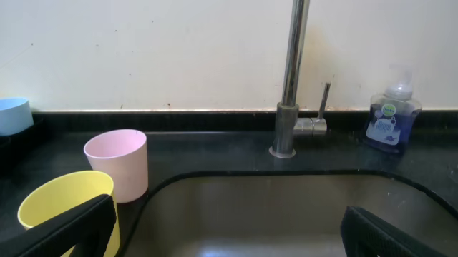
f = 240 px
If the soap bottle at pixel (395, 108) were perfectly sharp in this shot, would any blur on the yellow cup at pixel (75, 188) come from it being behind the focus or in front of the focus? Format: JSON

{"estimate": "in front of the focus"}

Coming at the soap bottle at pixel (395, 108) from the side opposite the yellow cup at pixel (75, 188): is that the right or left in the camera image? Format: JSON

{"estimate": "right"}

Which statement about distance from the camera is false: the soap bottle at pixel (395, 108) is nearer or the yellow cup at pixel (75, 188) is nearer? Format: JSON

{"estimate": "the soap bottle is nearer"}

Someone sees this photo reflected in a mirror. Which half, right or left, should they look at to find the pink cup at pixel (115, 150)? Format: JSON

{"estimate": "right"}

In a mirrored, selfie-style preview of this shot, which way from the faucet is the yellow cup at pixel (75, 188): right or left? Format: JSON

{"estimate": "right"}

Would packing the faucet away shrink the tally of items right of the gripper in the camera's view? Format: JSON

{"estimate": "yes"}

